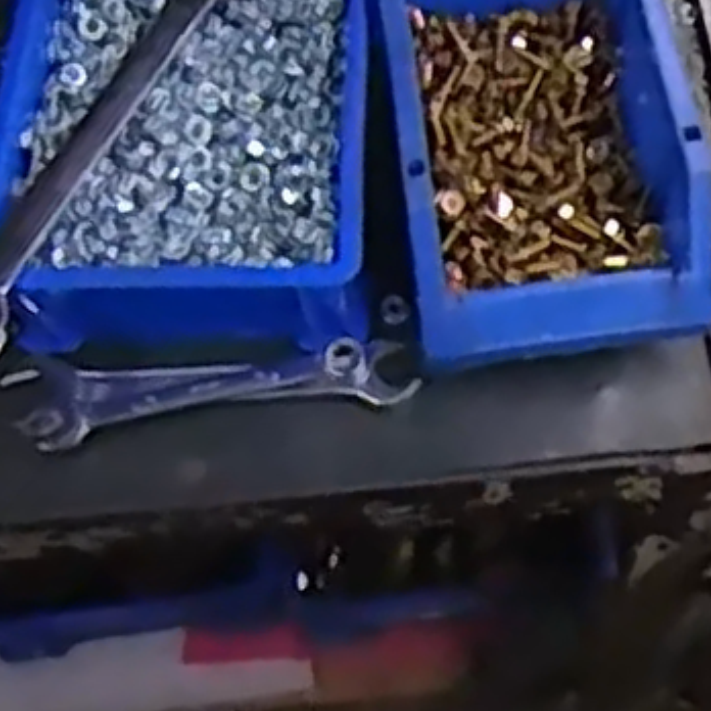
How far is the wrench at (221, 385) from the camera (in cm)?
50.9
